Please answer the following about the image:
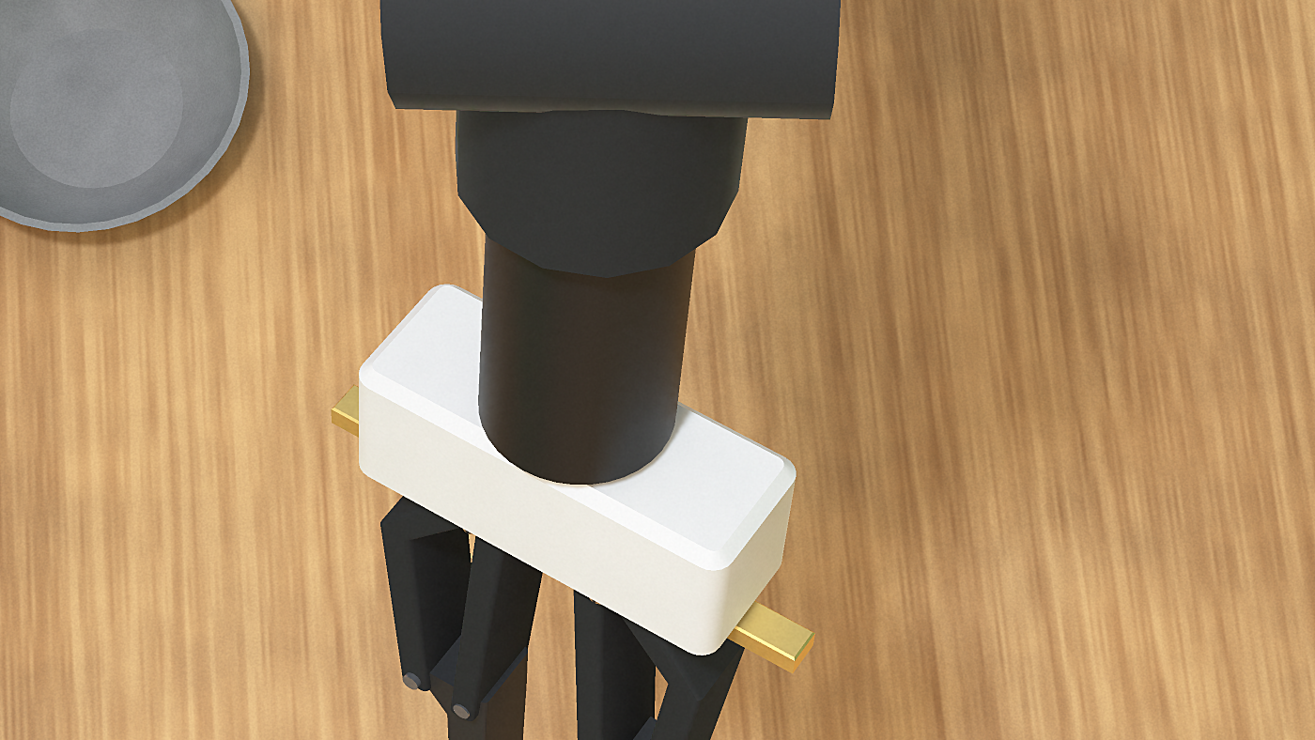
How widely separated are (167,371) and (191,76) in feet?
0.360

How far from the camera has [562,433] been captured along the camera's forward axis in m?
0.693

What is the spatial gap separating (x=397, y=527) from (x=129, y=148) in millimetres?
445

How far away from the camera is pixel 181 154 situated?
1.176m

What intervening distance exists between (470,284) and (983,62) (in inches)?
7.99

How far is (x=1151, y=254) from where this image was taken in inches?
46.11

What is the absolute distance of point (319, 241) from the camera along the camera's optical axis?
1174 mm

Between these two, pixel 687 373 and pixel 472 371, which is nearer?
pixel 472 371

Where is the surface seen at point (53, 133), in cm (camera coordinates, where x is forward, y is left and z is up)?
(118.4, 21.6, 8.5)

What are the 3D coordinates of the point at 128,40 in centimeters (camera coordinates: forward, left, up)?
(119.5, 19.1, 11.9)

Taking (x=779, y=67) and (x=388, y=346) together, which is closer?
(x=779, y=67)

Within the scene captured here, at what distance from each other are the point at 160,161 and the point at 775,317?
0.743 feet

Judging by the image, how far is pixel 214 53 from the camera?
3.869ft

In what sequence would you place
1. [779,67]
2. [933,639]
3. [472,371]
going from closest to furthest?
[779,67] → [472,371] → [933,639]

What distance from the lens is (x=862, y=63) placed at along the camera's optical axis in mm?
1195

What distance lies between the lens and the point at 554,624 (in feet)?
3.707

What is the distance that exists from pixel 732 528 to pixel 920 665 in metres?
0.430

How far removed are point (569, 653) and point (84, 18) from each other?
294mm

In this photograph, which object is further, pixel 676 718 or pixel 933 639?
pixel 933 639

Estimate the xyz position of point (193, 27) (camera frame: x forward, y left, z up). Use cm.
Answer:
(118.5, 16.7, 12.3)

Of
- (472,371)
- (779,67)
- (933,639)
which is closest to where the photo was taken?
(779,67)

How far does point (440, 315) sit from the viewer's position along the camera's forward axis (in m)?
0.738

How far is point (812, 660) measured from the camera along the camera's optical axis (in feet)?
3.692
